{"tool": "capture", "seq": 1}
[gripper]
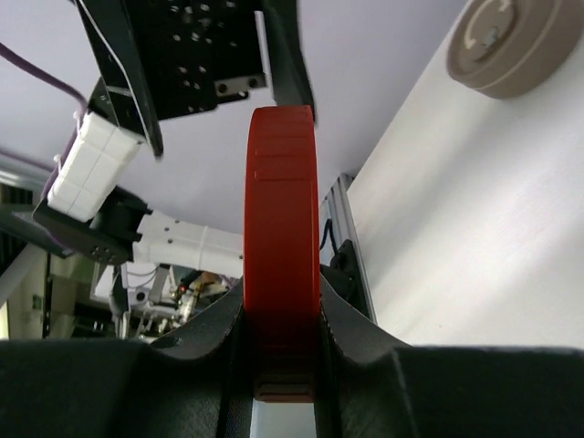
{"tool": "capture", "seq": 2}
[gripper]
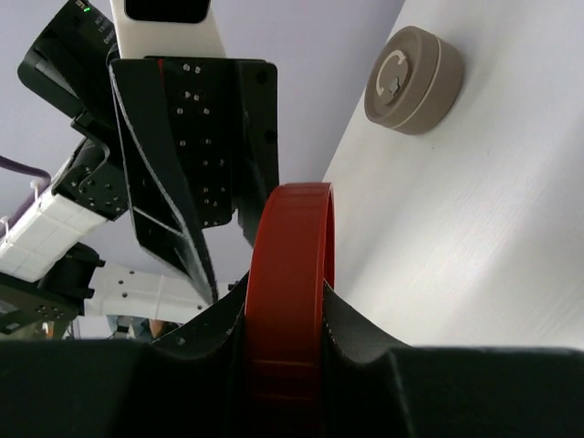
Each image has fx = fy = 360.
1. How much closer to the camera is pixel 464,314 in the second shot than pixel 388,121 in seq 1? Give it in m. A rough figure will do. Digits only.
0.40
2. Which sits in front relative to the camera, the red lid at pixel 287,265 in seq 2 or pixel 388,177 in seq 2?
red lid at pixel 287,265 in seq 2
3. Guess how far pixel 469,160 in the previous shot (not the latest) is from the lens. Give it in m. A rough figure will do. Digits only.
0.43
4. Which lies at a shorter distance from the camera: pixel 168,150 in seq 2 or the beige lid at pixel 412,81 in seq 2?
pixel 168,150 in seq 2
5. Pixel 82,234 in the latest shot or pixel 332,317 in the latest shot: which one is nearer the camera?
pixel 332,317 in the latest shot
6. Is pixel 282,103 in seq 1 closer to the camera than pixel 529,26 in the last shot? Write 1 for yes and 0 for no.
1
